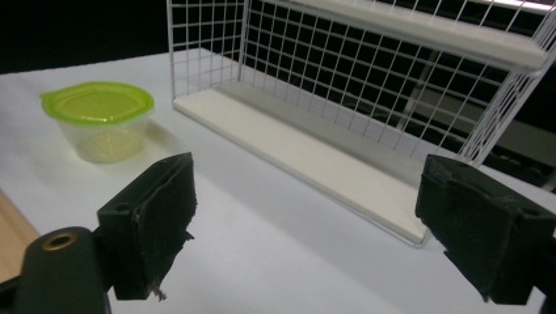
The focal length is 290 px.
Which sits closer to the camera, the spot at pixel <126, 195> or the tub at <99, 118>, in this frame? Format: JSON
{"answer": "spot at pixel <126, 195>"}
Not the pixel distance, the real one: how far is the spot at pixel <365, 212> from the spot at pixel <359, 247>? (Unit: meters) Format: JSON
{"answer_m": 0.046}
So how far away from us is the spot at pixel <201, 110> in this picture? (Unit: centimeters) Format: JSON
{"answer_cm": 43.8}
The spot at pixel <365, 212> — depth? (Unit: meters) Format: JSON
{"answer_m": 0.318}
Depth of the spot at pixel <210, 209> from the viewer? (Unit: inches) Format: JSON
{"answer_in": 11.6}
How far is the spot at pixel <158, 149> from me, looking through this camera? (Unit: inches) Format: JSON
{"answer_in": 14.2}
